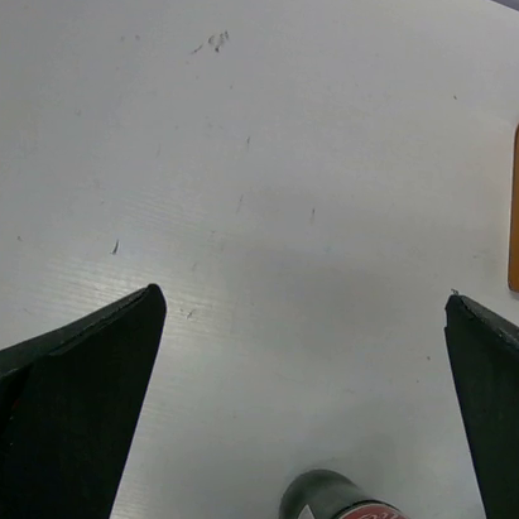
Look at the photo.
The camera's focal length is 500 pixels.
What lateral offset do the fingertips have to make up to be aligned with the adjacent bottle (metres)?
right 0.008 meters
